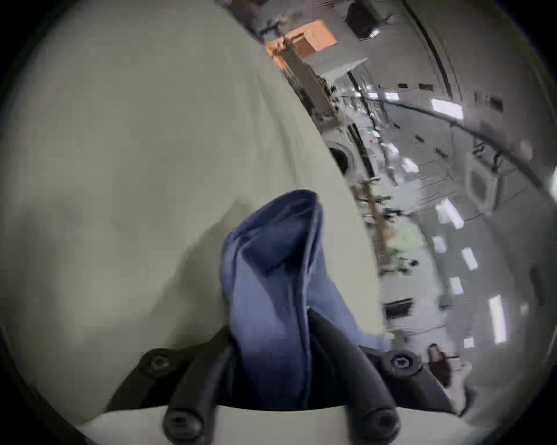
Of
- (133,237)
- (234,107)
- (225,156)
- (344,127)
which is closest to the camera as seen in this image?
(133,237)

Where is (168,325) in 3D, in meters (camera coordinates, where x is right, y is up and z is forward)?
(-0.062, -0.058, 0.068)

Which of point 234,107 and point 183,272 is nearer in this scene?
point 183,272

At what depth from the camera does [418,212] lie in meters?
5.189

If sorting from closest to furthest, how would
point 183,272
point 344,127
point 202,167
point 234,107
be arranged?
point 183,272 < point 202,167 < point 234,107 < point 344,127

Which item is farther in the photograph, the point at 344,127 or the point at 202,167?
the point at 344,127

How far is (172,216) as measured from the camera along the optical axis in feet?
0.300

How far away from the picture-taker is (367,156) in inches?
49.29

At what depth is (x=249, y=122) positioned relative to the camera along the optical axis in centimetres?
20.9

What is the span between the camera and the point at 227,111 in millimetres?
169

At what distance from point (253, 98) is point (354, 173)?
138.3 cm

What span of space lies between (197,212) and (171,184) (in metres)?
0.028

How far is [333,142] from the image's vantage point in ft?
4.101

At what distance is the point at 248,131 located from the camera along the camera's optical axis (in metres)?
0.200

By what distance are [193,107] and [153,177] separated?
94mm

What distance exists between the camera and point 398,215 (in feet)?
12.650

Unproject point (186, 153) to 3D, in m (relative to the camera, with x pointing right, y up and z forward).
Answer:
(-0.073, 0.055, 0.110)

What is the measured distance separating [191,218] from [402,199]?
740.1 cm

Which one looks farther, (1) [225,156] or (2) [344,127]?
(2) [344,127]

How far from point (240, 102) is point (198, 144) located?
0.456 ft

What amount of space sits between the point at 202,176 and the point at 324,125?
1.562 meters

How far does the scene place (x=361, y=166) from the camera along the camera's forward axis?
4.327ft

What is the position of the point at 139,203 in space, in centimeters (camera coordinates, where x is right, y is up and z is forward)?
(-8.0, 1.1, 7.3)
